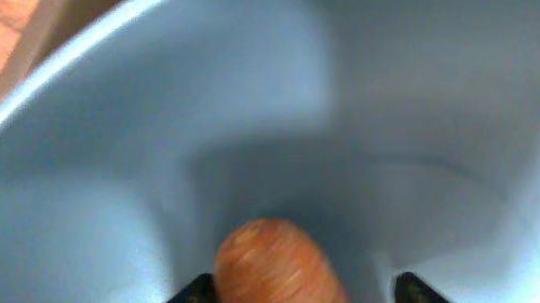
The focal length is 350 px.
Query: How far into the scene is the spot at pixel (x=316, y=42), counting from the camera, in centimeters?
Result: 7.0
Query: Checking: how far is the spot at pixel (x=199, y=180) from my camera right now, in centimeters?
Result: 8.1
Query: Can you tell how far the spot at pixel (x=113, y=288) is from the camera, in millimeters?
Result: 81
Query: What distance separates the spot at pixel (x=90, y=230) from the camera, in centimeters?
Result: 7.4
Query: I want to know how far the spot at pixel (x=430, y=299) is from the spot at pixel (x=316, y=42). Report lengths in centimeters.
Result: 5.9
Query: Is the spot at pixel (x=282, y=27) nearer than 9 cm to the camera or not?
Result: yes
